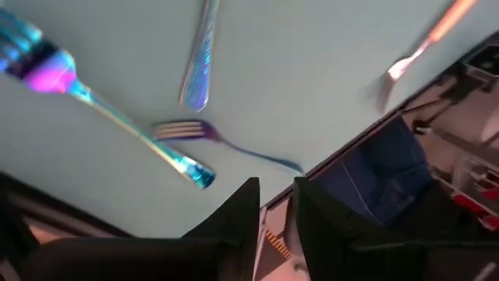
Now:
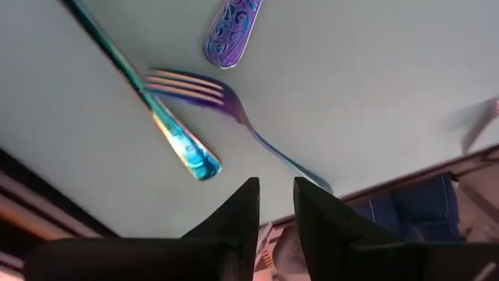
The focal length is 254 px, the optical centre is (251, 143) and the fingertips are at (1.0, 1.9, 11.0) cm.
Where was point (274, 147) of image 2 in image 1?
[249, 151]
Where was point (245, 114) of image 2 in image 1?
[221, 135]
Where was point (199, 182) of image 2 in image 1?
[203, 189]
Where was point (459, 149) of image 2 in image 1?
[378, 112]
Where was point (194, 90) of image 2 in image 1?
[184, 131]
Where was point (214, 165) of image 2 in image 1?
[210, 174]
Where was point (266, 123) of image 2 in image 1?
[239, 136]
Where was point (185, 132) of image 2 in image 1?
[184, 158]
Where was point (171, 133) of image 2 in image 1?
[175, 162]
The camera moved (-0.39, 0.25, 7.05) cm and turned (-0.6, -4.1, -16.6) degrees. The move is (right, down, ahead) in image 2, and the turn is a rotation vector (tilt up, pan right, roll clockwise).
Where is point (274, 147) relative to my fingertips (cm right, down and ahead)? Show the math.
In image 1: (249, 151)
Lens distortion: small
With the camera's turn undone = (249, 151) rotated by (0.6, 4.1, 16.6) degrees = (265, 150)
Disparity in x = 265 - 274 = -9 px, too small to triangulate
Depth by eye ≈ 18.6 cm
Right of the camera = (x - centre x) · depth / focal length = (274 - 251) · 18.6 / 254 = 1.7 cm
Down from the camera = (y - centre y) · depth / focal length = (147 - 143) · 18.6 / 254 = 0.3 cm
Offset = (right, down, depth) - fingertips = (1.7, 0.3, 18.6) - (1.0, 1.9, 11.0) = (0.7, -1.6, 7.6) cm
Would closing now pinch that exact spot? no
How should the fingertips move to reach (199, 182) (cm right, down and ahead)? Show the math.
In image 1: (203, 189)
Lens distortion: small, but the parallax is too slight for a reliable depth
Depth by eye ≈ 19.3 cm
Right of the camera = (x - centre x) · depth / focal length = (199 - 251) · 19.3 / 254 = -4.0 cm
Down from the camera = (y - centre y) · depth / focal length = (182 - 143) · 19.3 / 254 = 3.0 cm
Offset = (right, down, depth) - fingertips = (-4.0, 3.0, 19.3) - (1.0, 1.9, 11.0) = (-5.0, 1.1, 8.3) cm
Would closing now pinch that exact spot? no
